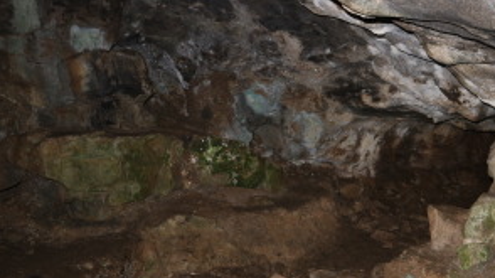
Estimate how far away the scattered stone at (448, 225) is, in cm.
409.0
